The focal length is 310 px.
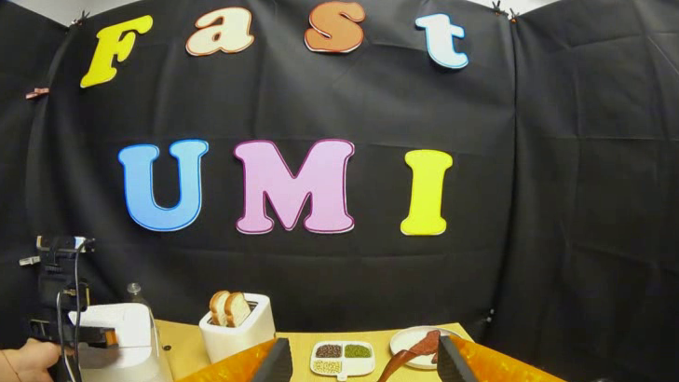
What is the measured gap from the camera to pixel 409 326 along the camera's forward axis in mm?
920

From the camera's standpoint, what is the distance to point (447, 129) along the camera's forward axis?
0.924 metres

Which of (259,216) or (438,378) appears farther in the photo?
(259,216)

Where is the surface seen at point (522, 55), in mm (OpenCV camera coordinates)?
(706, -630, 911)

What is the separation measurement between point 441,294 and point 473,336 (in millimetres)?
296

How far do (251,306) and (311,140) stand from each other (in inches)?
22.19

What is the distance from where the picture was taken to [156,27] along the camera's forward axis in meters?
0.743

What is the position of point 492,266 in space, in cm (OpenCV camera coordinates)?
(55.0, 30.8, 94.8)

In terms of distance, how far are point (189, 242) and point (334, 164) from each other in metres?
0.541

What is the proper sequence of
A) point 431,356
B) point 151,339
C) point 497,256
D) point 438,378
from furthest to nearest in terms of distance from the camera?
point 497,256
point 431,356
point 438,378
point 151,339

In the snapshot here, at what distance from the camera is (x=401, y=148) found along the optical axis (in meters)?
0.910

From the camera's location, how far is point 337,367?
0.600m

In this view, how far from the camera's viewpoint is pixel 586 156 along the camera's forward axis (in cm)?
67.5

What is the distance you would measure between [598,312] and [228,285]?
1.155m

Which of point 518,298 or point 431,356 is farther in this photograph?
point 518,298

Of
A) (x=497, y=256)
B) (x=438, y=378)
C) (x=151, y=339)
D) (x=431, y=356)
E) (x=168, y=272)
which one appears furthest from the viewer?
(x=497, y=256)

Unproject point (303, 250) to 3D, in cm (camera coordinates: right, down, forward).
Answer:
(-11.2, 20.3, 89.1)

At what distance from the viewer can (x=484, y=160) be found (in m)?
0.938

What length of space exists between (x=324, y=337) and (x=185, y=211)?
60.3 cm

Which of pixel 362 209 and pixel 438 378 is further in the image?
pixel 362 209

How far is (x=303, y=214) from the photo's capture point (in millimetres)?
891

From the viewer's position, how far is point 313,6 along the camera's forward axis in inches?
34.30

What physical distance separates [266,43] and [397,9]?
0.494 m
